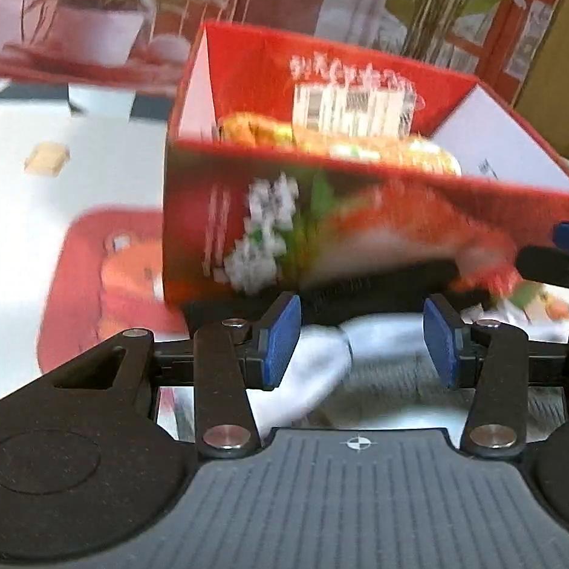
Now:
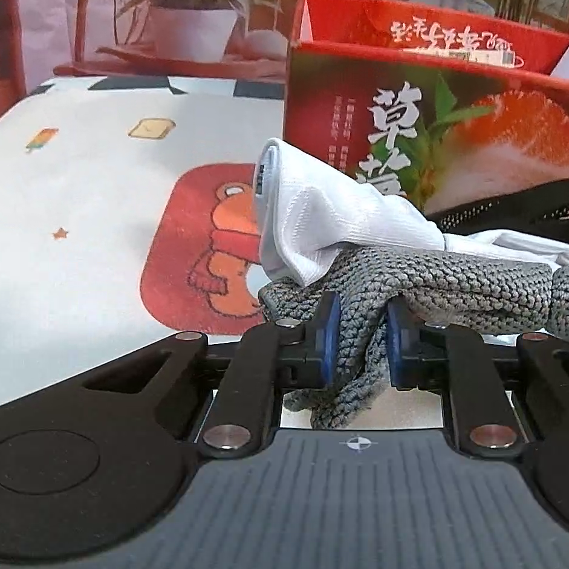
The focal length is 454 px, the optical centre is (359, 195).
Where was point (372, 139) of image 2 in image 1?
[247, 222]
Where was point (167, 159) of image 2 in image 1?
[60, 199]
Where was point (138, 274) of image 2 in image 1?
[34, 340]
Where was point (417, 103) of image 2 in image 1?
[293, 193]
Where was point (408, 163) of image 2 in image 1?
[283, 247]
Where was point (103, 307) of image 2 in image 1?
[6, 375]
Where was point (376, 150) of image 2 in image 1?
[251, 233]
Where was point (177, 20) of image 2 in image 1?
[83, 21]
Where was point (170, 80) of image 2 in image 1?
[71, 90]
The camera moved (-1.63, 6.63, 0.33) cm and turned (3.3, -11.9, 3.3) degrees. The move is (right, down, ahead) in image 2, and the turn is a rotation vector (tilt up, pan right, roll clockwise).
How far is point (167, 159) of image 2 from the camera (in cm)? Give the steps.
Match in image 1: (60, 199)
Lens distortion: too large to triangulate
Depth ~ 35.6 cm
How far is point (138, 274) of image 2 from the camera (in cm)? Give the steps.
Match in image 1: (34, 340)
Lens distortion: too large to triangulate
Depth ~ 24.4 cm
